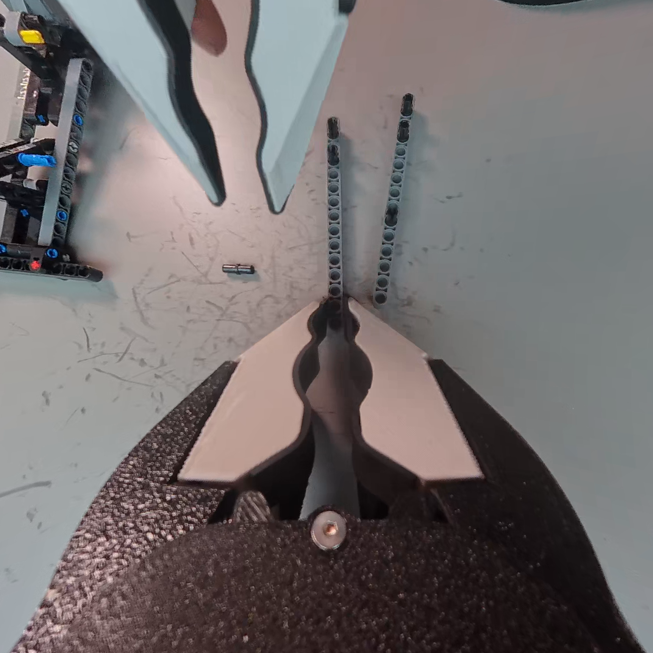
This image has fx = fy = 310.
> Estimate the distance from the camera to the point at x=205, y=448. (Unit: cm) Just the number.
7.0
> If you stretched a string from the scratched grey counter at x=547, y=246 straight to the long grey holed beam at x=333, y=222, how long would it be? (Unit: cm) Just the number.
10.6
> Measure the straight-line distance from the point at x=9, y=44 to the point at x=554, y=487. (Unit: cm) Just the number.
29.1
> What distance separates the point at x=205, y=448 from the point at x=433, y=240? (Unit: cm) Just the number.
13.9
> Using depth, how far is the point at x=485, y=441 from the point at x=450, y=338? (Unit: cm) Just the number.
8.1
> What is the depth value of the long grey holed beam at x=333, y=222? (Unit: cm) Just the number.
15.9
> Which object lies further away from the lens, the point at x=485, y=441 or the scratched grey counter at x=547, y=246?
scratched grey counter at x=547, y=246
